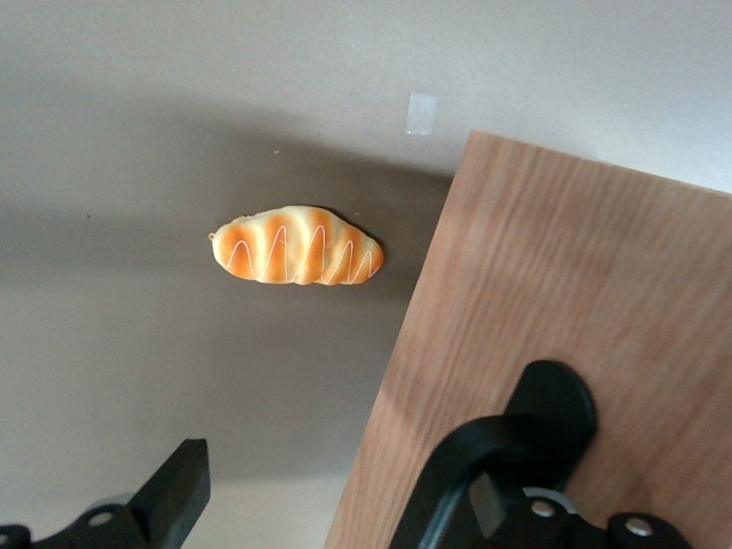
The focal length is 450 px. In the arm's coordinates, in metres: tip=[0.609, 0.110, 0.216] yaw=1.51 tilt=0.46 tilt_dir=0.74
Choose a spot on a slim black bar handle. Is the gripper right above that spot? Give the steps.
Slim black bar handle: at (549, 406)
Going straight down, the gripper lands at: (263, 240)
Gap right in the picture ~ 0.055 m
Gap up in the picture ~ 0.026 m, ignoring height (the point only appears below the landing spot because of the viewpoint)
Picture right, in the arm's axes = (cos(yaw), sin(yaw)) = (cos(1.51), sin(1.51)) = (0.061, 0.998)
Picture up, in the arm's axes = (-sin(yaw), cos(yaw)) = (-0.998, 0.061)
Move = gap right * picture right + gap up * picture up = 0.055 * (0.061, 0.998) + 0.026 * (-0.998, 0.061) = (-0.023, 0.056) m
New position = tip + move = (0.609, 0.110) + (-0.023, 0.056) = (0.586, 0.166) m
Length of the move = sqrt((-0.023)**2 + 0.056**2) = 0.061 m
Lined up (within 0.02 m)? 0.061 >= 0.02, so no
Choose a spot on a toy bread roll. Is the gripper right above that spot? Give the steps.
Toy bread roll: at (297, 246)
Going straight down, the gripper lands at: (263, 240)
Gap right in the picture ~ 0.024 m
Gap up in the picture ~ -0.008 m
Picture right, in the arm's axes = (cos(yaw), sin(yaw)) = (cos(1.51), sin(1.51)) = (0.061, 0.998)
Picture up, in the arm's axes = (-sin(yaw), cos(yaw)) = (-0.998, 0.061)
Move = gap right * picture right + gap up * picture up = 0.024 * (0.061, 0.998) + (-0.008) * (-0.998, 0.061) = (0.009, 0.023) m
New position = tip + move = (0.609, 0.110) + (0.009, 0.023) = (0.618, 0.133) m
Length of the move = sqrt(0.009**2 + 0.023**2) = 0.025 m
Lined up (within 0.02 m)? 0.025 >= 0.02, so no
